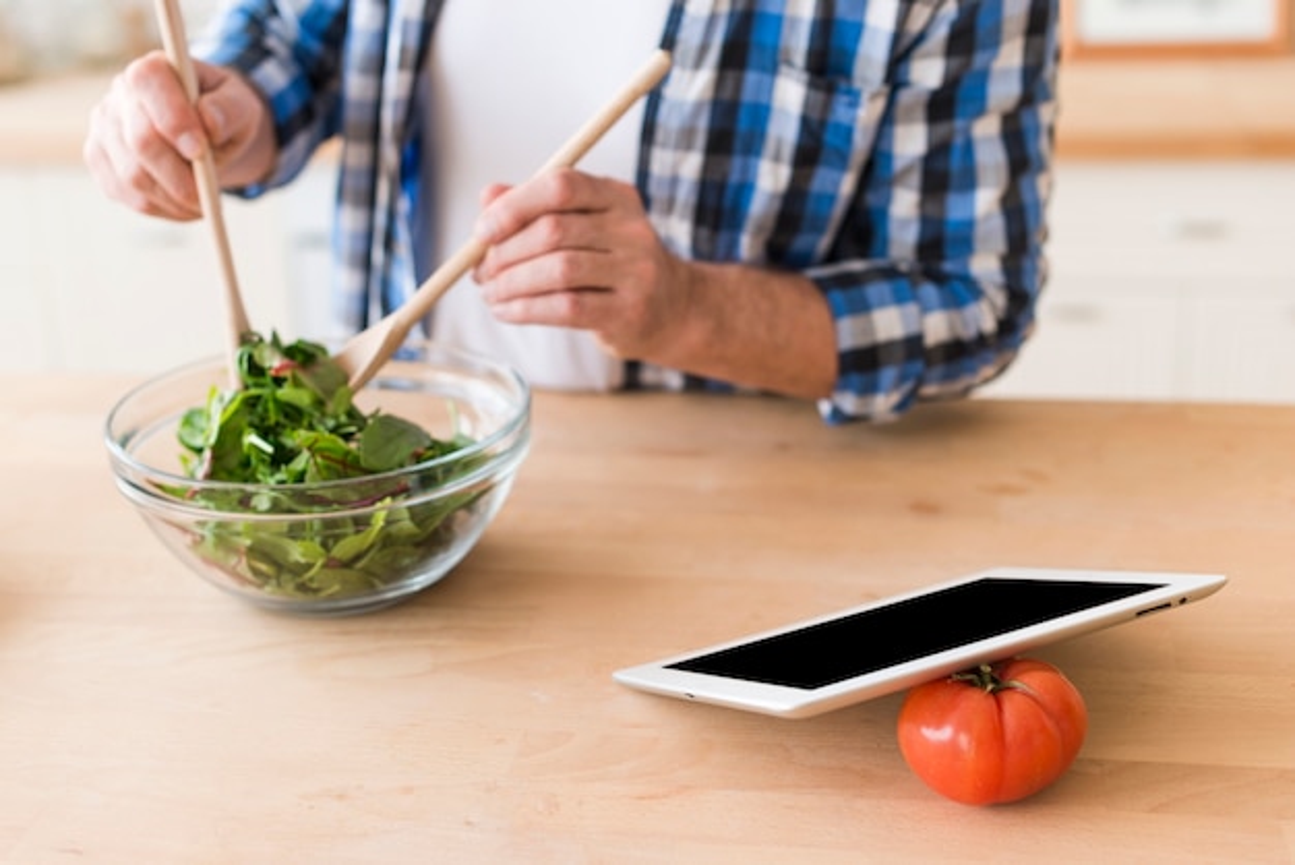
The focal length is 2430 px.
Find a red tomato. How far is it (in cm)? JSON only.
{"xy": [994, 731], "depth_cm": 105.5}
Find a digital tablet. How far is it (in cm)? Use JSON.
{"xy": [913, 638], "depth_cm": 111.2}
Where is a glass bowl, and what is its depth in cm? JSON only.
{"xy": [334, 514], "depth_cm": 118.6}
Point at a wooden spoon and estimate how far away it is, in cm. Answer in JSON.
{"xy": [472, 249], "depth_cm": 126.8}
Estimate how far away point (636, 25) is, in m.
1.546
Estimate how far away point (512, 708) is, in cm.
115.1
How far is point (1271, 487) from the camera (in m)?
1.366
